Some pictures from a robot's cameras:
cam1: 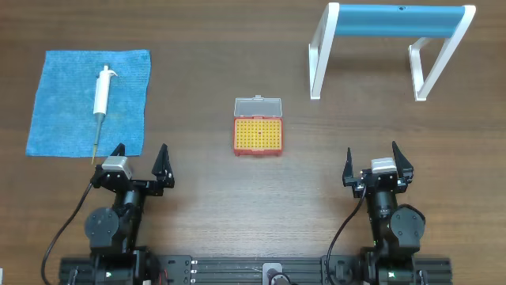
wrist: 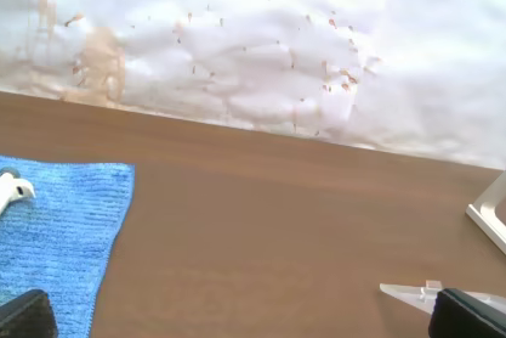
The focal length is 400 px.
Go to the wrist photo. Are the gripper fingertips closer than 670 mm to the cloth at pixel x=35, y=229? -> yes
